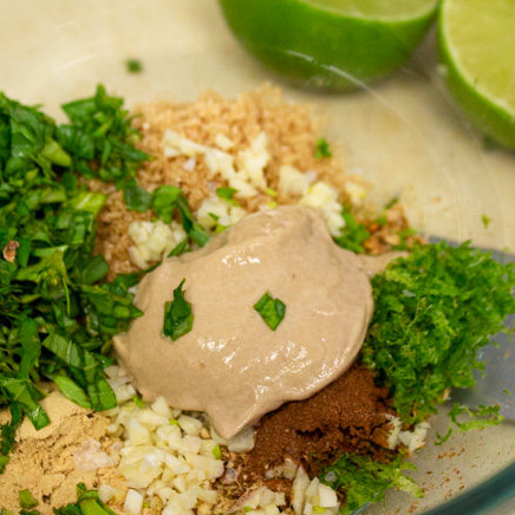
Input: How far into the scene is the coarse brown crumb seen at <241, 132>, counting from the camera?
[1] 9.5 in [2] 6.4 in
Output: 1
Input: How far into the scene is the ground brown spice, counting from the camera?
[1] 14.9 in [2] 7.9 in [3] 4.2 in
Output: 2
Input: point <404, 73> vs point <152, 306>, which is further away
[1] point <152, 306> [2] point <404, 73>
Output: 2
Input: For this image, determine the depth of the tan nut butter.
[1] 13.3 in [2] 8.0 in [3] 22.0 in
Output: 2
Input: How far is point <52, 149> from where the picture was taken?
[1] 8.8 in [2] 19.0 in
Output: 1
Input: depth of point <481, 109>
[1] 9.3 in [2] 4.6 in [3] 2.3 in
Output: 1
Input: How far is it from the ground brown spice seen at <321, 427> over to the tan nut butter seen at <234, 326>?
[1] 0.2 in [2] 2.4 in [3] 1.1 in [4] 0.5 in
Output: 3
